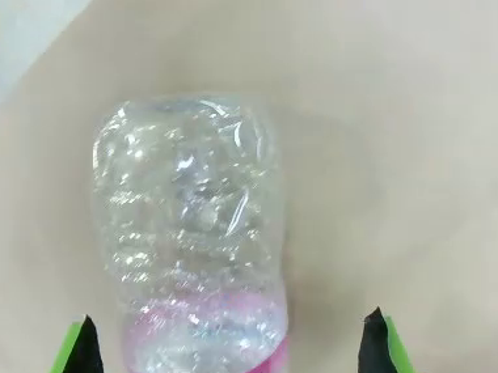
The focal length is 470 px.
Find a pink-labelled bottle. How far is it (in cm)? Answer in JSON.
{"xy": [195, 291], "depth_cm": 13.0}
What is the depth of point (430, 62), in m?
0.141
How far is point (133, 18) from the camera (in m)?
0.148
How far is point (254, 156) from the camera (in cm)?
12.4
